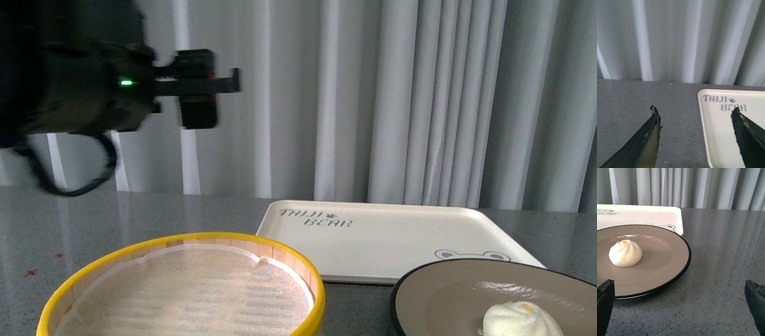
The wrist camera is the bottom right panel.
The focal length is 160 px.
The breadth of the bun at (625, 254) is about 2.3 inches.
